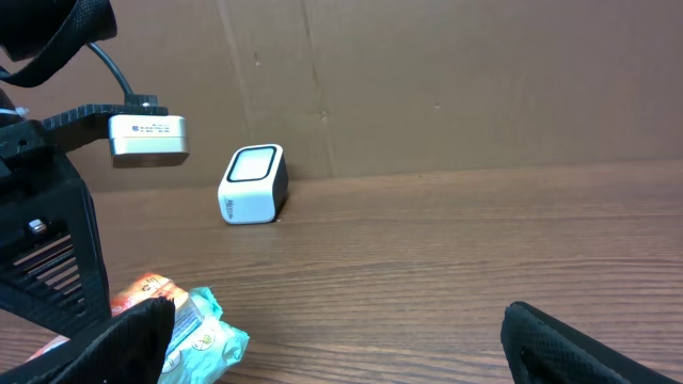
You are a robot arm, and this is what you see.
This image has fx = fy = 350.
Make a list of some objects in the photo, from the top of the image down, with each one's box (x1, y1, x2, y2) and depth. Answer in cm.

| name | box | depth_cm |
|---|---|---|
| white black box device | [218, 144, 288, 224] | 51.8 |
| blue plastic snack bag | [158, 287, 249, 384] | 18.6 |

